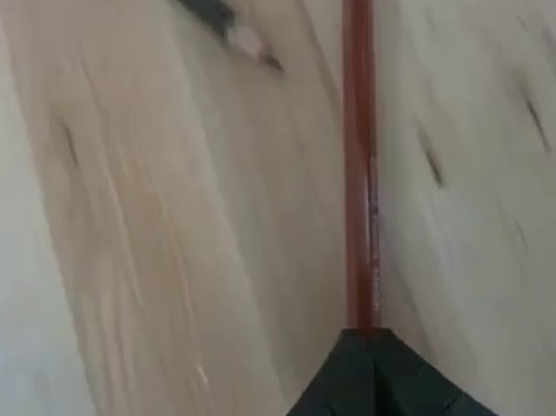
Operator: What forward advance puts the fingertips level with the reddish pencil at <359, 57> in cm?
Robot: 1.3 centimeters
Operator: The dark pencil at <213, 17> left of the gripper?
Robot: yes
Operator: How far does the TCP still need to travel forward to reach the level of the dark pencil at <213, 17> in cm?
Robot: 1.9 centimeters
Operator: wrist camera vertical offset from the gripper's centerline to the reddish pencil at <359, 57>
Answer in cm.
Robot: up 5.8 centimeters
Operator: How much up-down offset separates the dark pencil at <213, 17> from the TCP's approach line in the tool frame in cm?
Robot: up 6.6 centimeters
Operator: What lateral correction lines the TCP up with the reddish pencil at <359, 57> in cm?
Robot: left 0.2 centimeters
